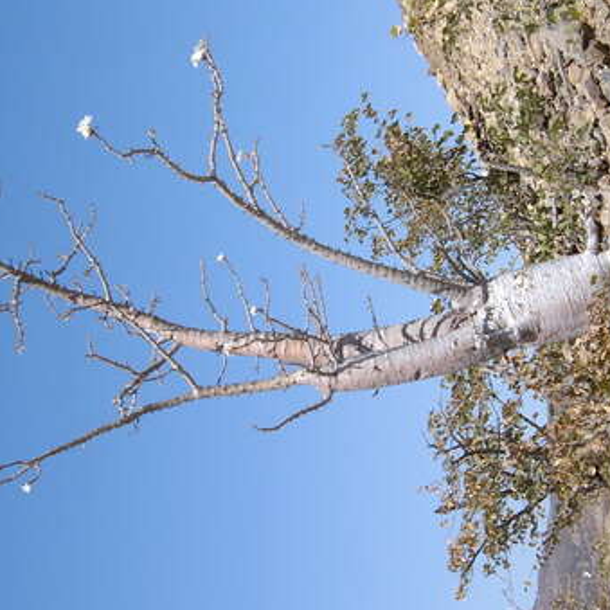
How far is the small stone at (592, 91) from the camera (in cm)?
556.6
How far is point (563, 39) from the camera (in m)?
5.52
